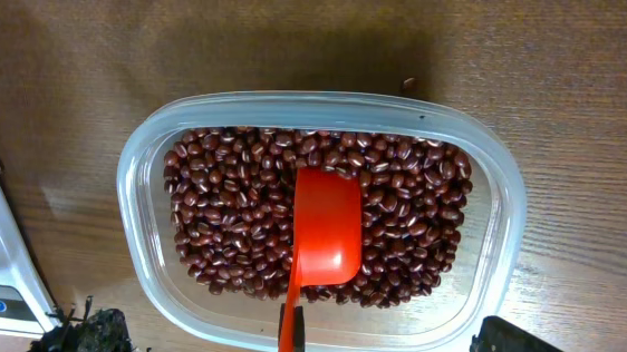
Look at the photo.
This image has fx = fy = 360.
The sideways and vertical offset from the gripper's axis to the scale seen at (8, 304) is 230 mm left and 118 mm down.
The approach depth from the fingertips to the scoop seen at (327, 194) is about 70 mm.
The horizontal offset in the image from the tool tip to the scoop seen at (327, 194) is 9 mm right.
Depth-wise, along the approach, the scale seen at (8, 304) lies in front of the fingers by 144 mm.
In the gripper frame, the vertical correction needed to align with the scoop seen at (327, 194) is 9 mm up.
